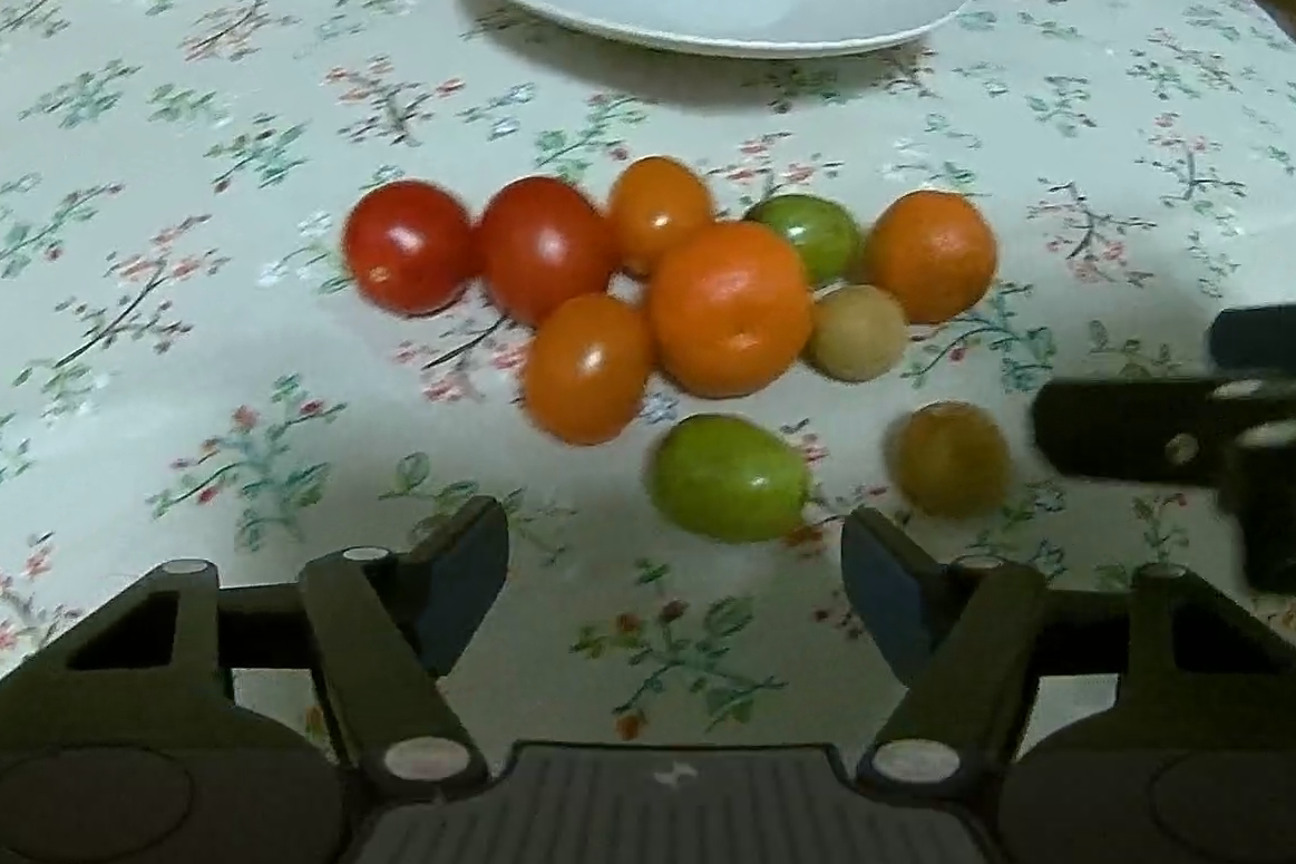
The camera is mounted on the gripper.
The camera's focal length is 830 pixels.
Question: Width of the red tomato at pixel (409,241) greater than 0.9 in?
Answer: yes

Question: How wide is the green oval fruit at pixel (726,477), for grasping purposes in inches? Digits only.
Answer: 1.4

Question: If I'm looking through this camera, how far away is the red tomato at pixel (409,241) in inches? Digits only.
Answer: 8.1

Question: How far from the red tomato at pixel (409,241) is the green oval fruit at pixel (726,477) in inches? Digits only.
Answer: 4.0

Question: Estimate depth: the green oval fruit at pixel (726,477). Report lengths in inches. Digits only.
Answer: 6.9

